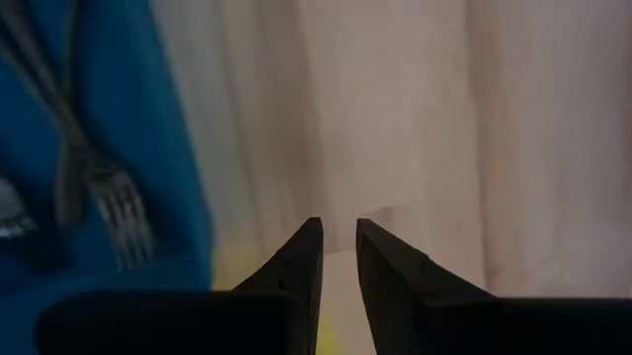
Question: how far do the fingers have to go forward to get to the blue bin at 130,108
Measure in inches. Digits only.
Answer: 3.9

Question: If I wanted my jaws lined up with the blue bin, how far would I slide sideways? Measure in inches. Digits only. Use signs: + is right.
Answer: -4.9

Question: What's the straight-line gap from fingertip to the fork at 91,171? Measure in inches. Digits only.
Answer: 6.8

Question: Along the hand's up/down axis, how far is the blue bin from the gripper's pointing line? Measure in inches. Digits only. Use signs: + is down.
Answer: -1.2

